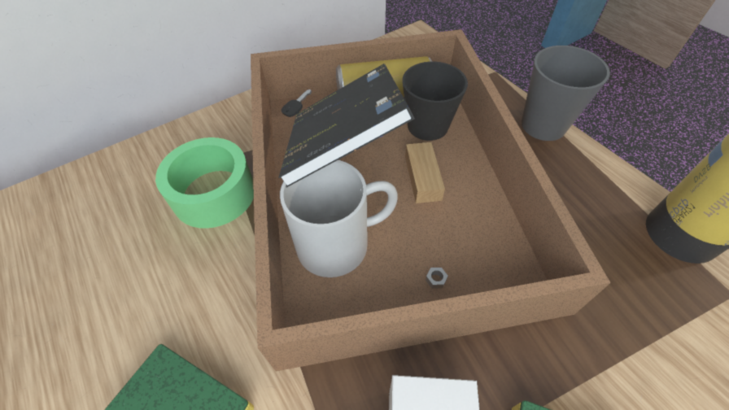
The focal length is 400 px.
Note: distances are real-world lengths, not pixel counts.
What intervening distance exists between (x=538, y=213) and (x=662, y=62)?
6.930 ft

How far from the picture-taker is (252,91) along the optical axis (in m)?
0.498

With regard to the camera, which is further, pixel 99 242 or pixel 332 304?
pixel 99 242

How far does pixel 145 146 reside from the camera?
55.1cm

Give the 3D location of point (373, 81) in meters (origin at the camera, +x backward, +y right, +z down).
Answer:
(-0.443, 0.010, -0.137)

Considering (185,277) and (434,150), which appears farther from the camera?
(434,150)

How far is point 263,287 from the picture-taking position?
344 millimetres

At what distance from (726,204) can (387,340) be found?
1.100 feet

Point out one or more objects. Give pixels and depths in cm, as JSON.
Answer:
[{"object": "cup", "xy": [434, 88], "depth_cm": 54.6}, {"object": "book", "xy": [343, 124], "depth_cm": 37.7}, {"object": "nut", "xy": [438, 272], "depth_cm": 42.2}]

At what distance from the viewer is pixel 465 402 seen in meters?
0.298

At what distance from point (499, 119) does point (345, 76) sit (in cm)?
20.8

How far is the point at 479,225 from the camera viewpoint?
463mm

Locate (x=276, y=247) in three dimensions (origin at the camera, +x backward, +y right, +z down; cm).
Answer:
(-41.8, -9.2, 4.5)

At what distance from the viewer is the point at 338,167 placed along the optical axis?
396 mm

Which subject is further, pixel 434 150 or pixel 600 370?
pixel 434 150

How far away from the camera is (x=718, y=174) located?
0.366 meters

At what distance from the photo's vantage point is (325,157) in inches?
13.62

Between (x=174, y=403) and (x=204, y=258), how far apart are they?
0.156m
